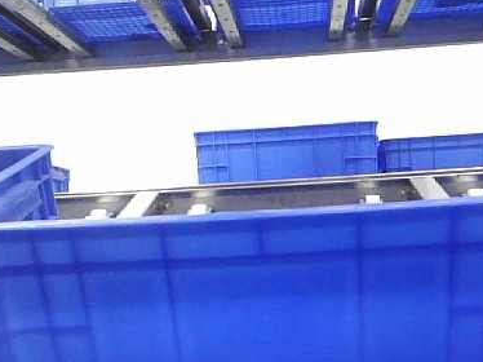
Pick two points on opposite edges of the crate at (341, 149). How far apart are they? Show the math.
Actual size ≈ 42.3 cm
Edge pixels: (198, 158), (376, 147)
Apparent size = √((376 − 198)² + (158 − 147)²) = 178 px
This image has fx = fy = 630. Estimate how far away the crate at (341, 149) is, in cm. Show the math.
Depth = focal length × actual size / apparent size = 630 × 42.3 / 178 = 149.7 cm
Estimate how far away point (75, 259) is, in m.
0.458
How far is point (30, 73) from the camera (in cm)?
210.6
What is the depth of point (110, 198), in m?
1.147
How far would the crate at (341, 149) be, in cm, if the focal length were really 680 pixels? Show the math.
Depth = focal length × actual size / apparent size = 680 × 42.3 / 178 = 161.6 cm
